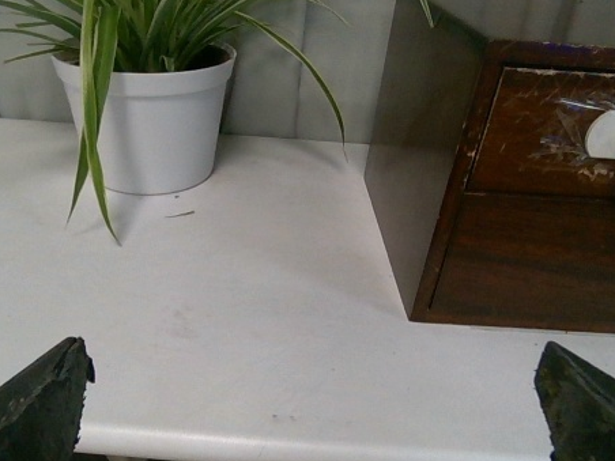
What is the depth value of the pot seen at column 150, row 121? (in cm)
49.6cm.
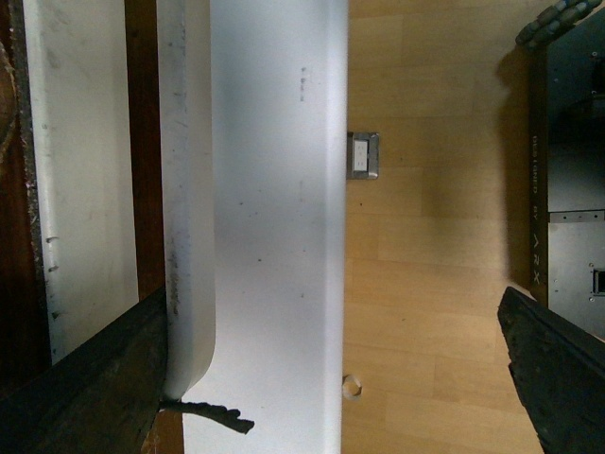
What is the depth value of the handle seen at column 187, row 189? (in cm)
8.2cm.
